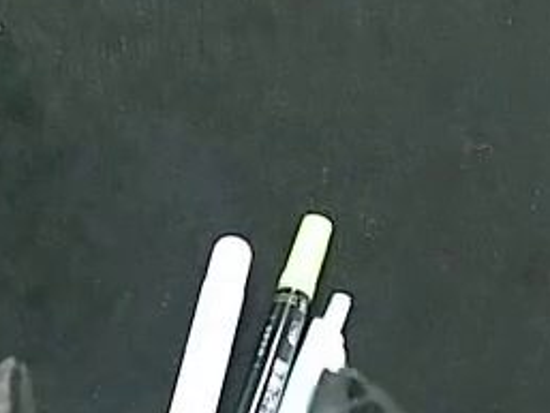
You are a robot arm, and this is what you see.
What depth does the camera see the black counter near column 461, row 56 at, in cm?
Around 32.8 cm

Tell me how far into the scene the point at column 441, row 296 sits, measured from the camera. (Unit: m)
Around 0.298 m

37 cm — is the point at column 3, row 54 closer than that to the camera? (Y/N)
Y

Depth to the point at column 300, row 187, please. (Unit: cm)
Around 29.6 cm

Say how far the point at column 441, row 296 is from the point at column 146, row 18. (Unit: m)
Around 0.122 m

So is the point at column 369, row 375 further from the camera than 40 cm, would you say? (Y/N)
N

